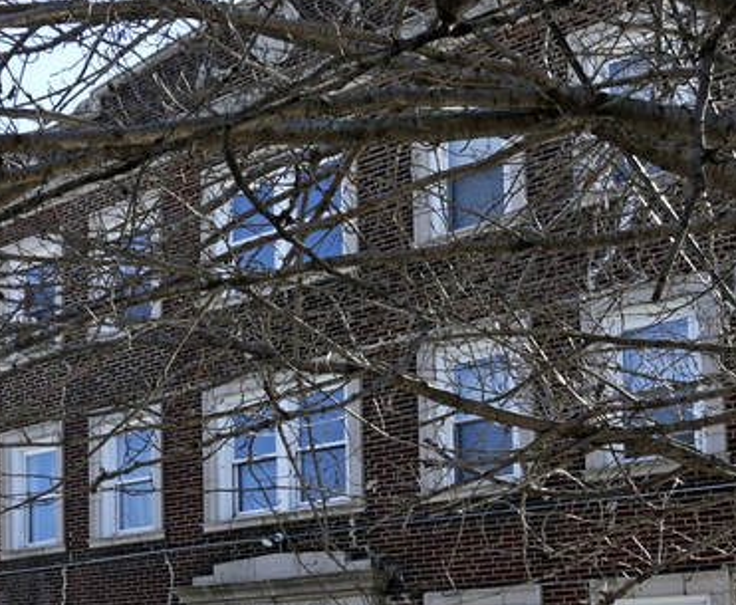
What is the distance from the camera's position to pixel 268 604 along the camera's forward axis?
1976 cm

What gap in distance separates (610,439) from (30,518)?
1920 cm

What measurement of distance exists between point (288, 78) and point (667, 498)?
264cm

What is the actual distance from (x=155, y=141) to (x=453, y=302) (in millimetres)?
2689

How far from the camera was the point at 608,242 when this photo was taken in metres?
5.60

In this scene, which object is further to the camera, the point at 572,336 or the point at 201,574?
the point at 201,574

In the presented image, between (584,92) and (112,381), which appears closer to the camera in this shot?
(584,92)

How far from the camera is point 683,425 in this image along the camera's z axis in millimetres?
5872

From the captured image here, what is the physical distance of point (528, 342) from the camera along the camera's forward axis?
7.57 m

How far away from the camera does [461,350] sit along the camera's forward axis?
31.1 ft

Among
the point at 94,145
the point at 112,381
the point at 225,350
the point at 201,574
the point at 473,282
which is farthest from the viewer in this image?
the point at 201,574

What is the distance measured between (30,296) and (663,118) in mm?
3240

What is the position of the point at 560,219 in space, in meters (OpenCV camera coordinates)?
(0.96, -0.42, 7.96)

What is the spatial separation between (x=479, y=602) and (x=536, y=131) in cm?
1260

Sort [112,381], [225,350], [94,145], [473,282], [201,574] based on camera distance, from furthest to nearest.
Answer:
[201,574] → [112,381] → [473,282] → [225,350] → [94,145]

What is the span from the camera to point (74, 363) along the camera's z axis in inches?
312

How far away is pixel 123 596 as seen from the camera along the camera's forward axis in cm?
2202

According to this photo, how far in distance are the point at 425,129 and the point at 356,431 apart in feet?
42.6

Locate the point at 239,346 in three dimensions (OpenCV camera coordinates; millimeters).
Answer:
(-486, 165, 6045)

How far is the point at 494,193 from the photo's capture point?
58.1 ft

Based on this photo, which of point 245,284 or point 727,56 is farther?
point 727,56

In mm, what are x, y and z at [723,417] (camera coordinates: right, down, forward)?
(1292, 419, 5775)

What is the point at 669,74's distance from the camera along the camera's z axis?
5.77 metres
